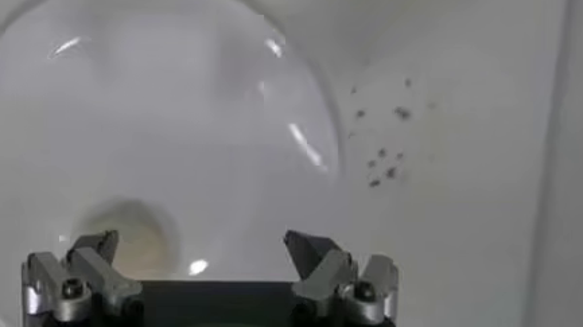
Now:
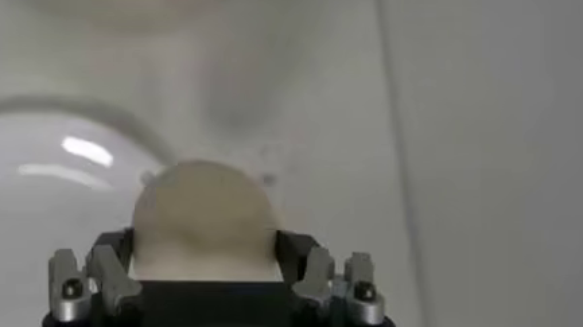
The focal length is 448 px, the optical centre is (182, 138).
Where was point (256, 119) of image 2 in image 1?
[405, 52]
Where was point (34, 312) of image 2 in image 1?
[146, 187]
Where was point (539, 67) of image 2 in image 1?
out of view
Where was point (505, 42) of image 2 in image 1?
out of view
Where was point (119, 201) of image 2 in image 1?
[249, 101]
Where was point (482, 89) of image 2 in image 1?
out of view
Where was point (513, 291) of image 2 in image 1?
out of view
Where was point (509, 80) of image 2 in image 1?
out of view
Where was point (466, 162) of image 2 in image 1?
out of view
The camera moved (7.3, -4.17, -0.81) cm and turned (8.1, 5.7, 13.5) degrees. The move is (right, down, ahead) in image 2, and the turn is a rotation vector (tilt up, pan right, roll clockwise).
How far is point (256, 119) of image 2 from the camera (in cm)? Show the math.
Match in image 1: (405, 52)
Lens distortion: small
Corrected for the turn = (405, 52) rotated by (-8.1, -5.7, -13.5) degrees = (331, 77)
Shift in x = 331 - 256 = 75 px
Pixels from centre = 331 - 182 = 149 px
Depth = (focal length × move right - pixels from centre × move ahead) / shift = (448 × 7.3 - 149 × (-0.81)) / 75 = (3270.4 - (-120.69)) / 75 = 3391.09 / 75 = 45.2 cm
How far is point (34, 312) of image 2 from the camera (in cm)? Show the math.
Match in image 1: (146, 187)
Lens distortion: small
Corrected for the turn = (146, 187) rotated by (-8.1, -5.7, -13.5) degrees = (120, 266)
Shift in x = 120 - 34 = 86 px
Pixels from centre = 120 - 182 = -62 px
Depth = (focal length × move right - pixels from centre × move ahead) / shift = (448 × 7.3 - (-62) × (-0.81)) / 86 = (3270.4 - 50.22) / 86 = 3220.18 / 86 = 37.4 cm
